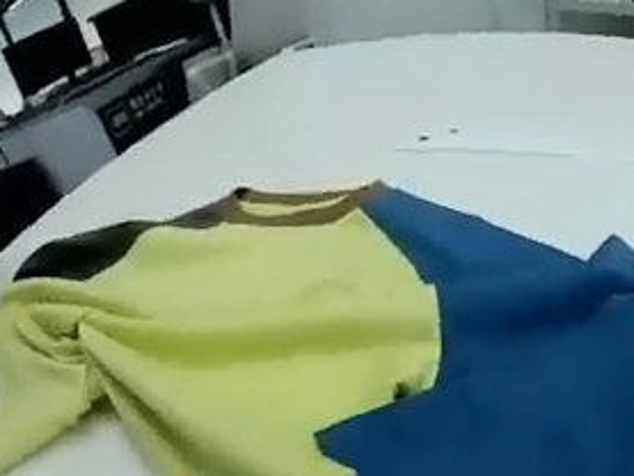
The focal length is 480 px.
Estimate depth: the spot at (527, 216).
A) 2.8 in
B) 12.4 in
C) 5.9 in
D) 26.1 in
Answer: B
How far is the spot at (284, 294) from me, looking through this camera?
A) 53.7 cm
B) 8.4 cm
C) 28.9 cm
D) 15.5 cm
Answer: C
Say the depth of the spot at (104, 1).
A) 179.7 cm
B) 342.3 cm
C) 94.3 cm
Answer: B
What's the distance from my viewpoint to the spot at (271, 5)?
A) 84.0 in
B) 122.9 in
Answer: A
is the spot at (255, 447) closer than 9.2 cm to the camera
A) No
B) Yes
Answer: A
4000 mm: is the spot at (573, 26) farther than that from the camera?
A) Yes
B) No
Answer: B
